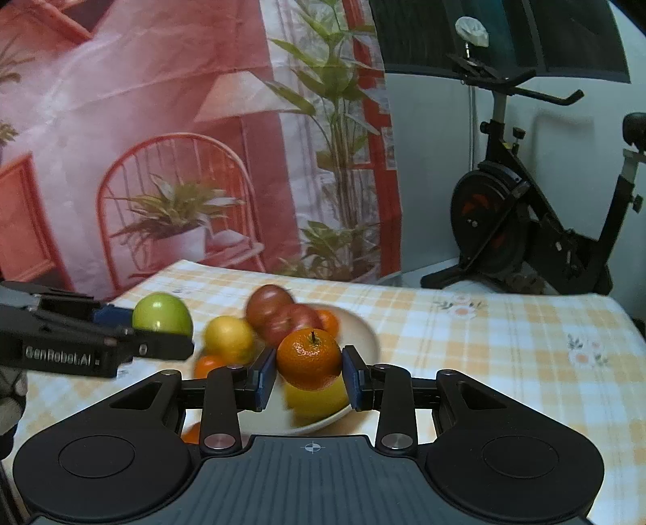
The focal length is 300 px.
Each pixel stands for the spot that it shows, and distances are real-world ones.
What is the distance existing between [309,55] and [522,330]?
0.826 metres

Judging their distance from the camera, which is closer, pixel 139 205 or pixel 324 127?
pixel 139 205

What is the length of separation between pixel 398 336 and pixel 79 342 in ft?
1.006

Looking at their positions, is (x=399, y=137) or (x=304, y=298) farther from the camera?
(x=399, y=137)

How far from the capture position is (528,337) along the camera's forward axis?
27.5 cm

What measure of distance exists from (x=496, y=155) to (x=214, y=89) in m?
1.028

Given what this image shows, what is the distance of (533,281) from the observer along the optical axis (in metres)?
1.050

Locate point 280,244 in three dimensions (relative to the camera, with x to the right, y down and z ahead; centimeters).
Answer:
(-8.2, -10.8, 85.0)

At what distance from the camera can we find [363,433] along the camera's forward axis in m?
0.223

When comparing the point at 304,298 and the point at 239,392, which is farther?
the point at 304,298

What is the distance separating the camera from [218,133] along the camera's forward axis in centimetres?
65.2

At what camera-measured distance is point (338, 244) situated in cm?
92.4

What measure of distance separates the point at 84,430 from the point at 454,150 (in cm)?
162.1

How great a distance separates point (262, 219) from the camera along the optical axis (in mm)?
798

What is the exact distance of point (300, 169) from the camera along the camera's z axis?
0.792 m

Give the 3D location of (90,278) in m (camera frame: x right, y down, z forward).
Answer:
(-0.553, -0.011, 0.618)

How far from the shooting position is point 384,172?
2.980 feet

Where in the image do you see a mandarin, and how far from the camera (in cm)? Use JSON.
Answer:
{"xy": [308, 357], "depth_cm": 12.9}
